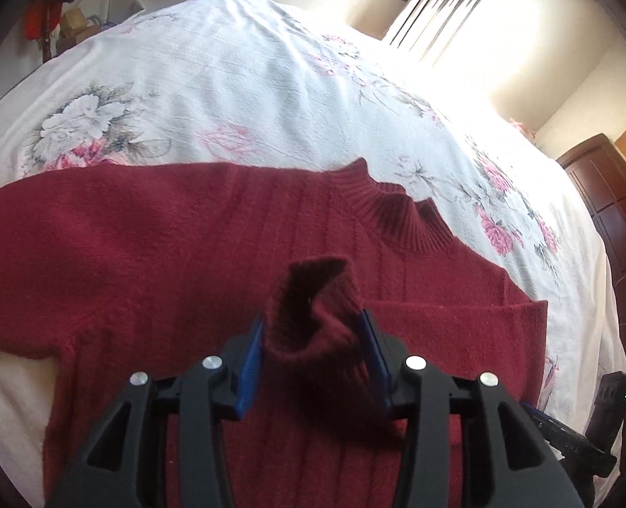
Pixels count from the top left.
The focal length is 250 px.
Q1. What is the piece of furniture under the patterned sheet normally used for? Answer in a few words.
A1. Sleeping or resting

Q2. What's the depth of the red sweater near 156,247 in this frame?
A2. 5.7 inches

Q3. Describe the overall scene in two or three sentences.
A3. A dark red ribbed sweater with a high collar lies on a bed covered by a white sheet with pink and grey flowers. One sleeve is folded across the front, and its cuff sits between the black and blue jaws of a gripper. Bright light falls on the far side of the bed, and part of a dark wooden piece of furniture is visible on the right.

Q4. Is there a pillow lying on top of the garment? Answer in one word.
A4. No

